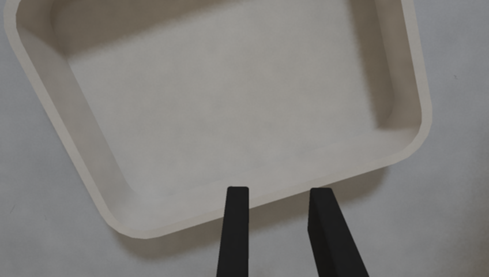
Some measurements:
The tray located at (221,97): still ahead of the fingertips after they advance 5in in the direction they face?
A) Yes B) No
B
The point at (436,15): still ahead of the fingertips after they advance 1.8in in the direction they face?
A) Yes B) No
A
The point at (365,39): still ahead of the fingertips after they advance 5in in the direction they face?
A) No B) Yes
A
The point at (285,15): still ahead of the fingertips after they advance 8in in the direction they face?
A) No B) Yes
A
